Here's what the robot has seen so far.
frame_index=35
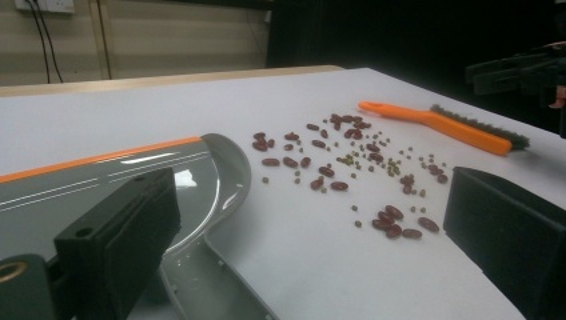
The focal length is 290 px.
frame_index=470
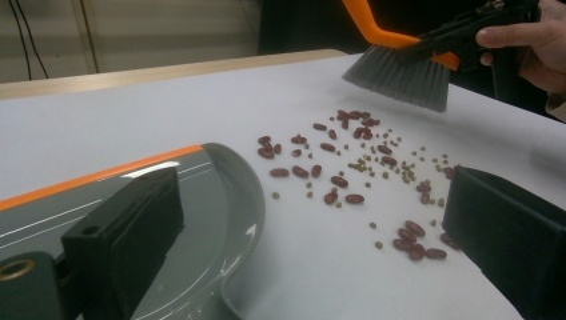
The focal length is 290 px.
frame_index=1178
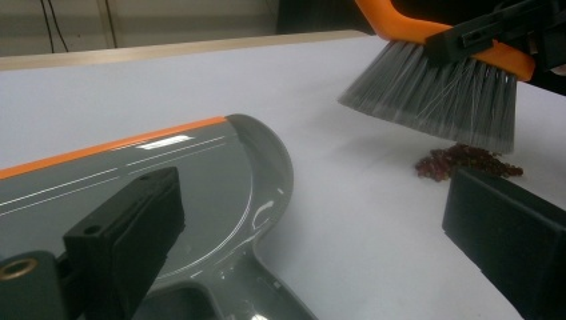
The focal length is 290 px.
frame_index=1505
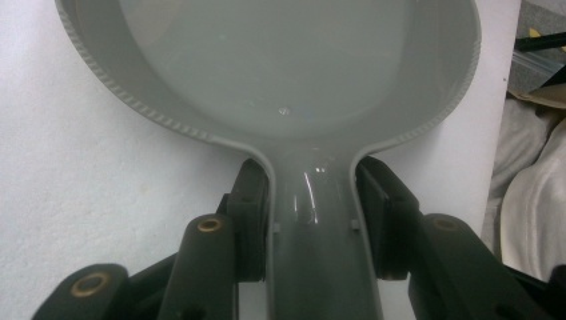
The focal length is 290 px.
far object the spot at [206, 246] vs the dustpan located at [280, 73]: The dustpan located at [280, 73]
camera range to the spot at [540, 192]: 219 millimetres
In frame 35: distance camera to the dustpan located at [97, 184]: 213 millimetres
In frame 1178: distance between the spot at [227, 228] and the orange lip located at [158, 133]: 108 millimetres
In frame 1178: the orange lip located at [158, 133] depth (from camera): 233 millimetres
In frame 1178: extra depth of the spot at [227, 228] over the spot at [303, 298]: 26 millimetres
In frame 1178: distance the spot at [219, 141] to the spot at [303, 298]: 138 millimetres
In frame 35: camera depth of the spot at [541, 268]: 63 millimetres
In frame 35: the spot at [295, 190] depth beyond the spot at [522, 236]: 184 millimetres
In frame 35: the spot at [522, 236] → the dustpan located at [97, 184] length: 242 millimetres
